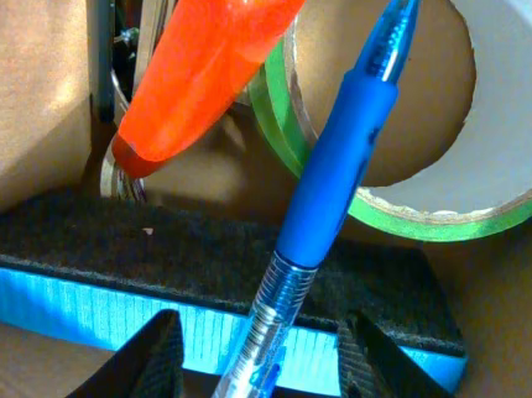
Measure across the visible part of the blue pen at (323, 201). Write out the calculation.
Real size ≈ 1.1 cm
Edge pixels: (297, 190), (347, 211)
Size in pixels = sqrt((347 - 297)^2 + (211 - 190)^2) = 54 px
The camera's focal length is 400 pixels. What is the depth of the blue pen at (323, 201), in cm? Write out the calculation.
Depth = focal length * real size / size in pixels = 400 * 1.1 / 54 = 8.1 cm
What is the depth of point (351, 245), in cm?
13.4
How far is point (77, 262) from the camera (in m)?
0.111
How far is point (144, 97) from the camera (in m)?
0.095
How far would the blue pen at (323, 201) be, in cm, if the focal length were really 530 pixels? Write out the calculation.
Depth = focal length * real size / size in pixels = 530 * 1.1 / 54 = 10.8 cm
